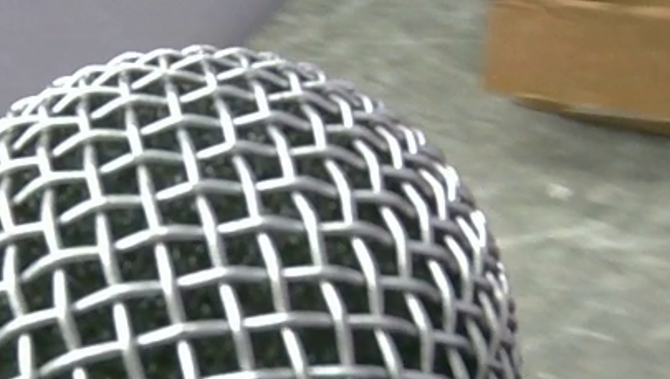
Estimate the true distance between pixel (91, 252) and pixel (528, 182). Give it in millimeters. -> 505 millimeters
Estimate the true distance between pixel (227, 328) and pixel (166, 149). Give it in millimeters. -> 20 millimeters
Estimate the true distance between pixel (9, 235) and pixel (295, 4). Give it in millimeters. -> 661 millimeters
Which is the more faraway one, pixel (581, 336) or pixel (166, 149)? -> pixel (581, 336)
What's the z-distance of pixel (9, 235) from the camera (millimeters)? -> 65 millimeters
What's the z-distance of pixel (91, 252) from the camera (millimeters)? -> 62 millimeters
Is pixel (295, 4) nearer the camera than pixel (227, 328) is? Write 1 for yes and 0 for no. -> 0
